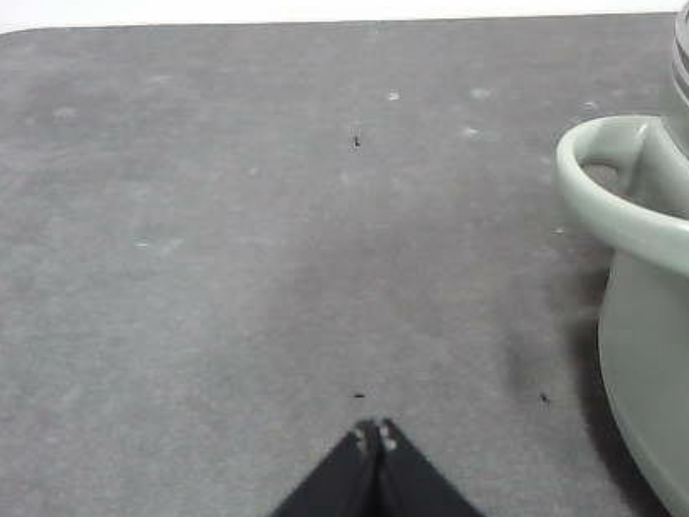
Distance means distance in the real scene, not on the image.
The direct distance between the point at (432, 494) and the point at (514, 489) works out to 17.7cm.
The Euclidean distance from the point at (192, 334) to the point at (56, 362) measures 5.7cm.
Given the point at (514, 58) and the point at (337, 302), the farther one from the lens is the point at (514, 58).
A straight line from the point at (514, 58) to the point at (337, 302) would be 37.0cm long.
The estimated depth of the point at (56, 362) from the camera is 33.1cm.
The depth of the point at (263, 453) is 28.2cm.
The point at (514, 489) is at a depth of 26.3cm.
